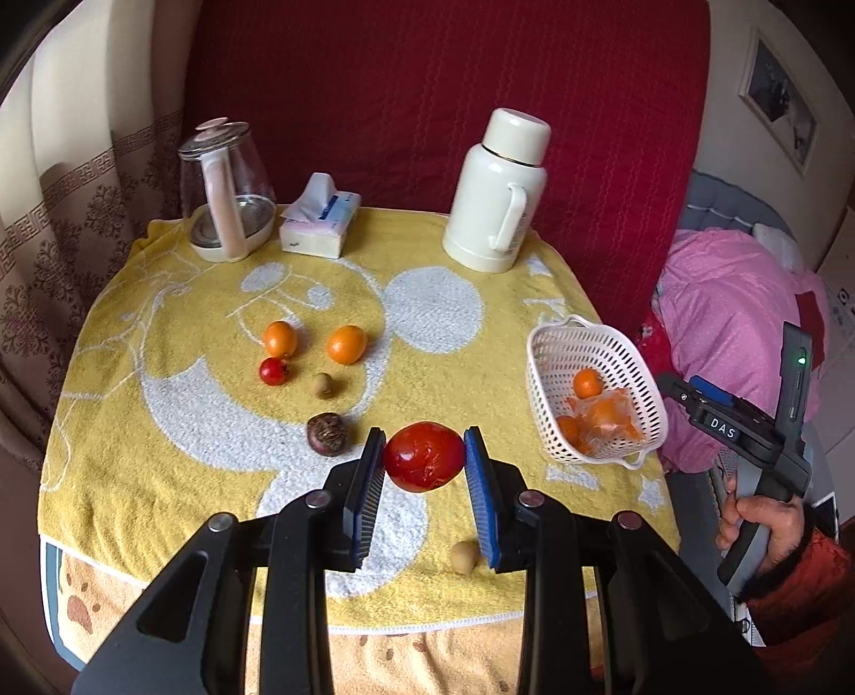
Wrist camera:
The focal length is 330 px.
Operator: If the arm's fingers were set just wide enough for the red tomato seen at (426, 454), would they be too narrow for the tissue pack seen at (316, 221)? Return JSON.
Robot: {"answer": "yes"}
Operator: Would placing the red tomato seen at (426, 454) require more free space than placing the tissue pack seen at (316, 221)? Return JSON.
Robot: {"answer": "no"}
